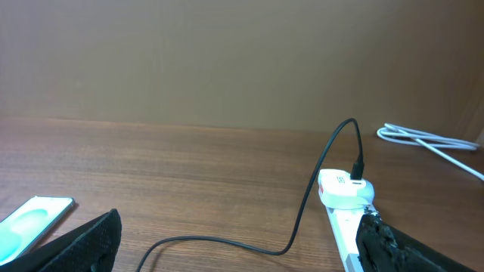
the phone horizontal offset from tool tip:
28 centimeters to the left.
